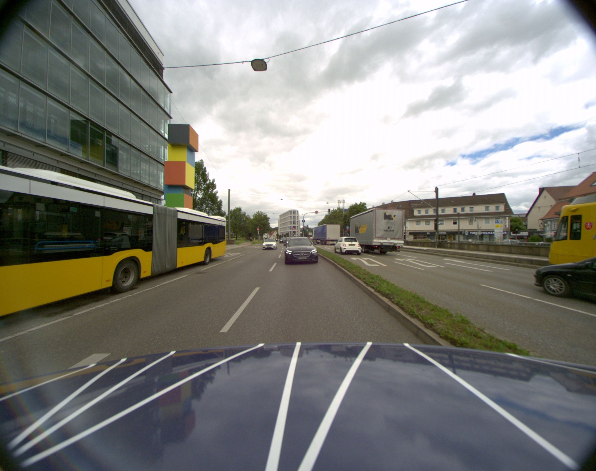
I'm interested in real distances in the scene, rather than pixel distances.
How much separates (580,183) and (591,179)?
4.63ft

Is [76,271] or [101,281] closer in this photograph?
[76,271]

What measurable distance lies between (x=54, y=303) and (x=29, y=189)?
7.54 ft

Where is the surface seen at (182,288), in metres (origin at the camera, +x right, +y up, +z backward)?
(-4.04, -1.74, -7.27)

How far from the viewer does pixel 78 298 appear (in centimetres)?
482

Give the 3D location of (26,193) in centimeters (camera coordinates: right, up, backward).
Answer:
(-501, 80, -384)

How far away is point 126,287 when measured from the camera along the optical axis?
633 cm

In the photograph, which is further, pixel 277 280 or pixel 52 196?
pixel 277 280

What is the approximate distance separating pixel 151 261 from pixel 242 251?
55.8ft

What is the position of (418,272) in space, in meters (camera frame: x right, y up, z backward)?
(5.52, -1.59, -9.65)

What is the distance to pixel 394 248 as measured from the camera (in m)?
16.2

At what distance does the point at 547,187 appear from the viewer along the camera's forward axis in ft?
158

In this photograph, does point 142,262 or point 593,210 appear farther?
point 593,210

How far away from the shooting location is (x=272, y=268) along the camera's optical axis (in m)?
11.2

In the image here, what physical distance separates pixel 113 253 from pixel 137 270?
2.91ft

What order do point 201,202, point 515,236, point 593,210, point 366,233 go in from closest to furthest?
point 593,210 → point 366,233 → point 201,202 → point 515,236

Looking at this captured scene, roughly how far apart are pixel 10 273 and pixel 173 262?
5133mm

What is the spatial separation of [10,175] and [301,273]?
8.43 m

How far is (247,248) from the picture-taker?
30.0 metres

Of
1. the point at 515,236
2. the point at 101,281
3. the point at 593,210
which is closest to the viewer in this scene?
the point at 101,281

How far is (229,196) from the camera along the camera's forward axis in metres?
41.1

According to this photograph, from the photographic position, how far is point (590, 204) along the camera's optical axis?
9433 millimetres

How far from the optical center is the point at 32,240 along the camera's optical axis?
5877 millimetres
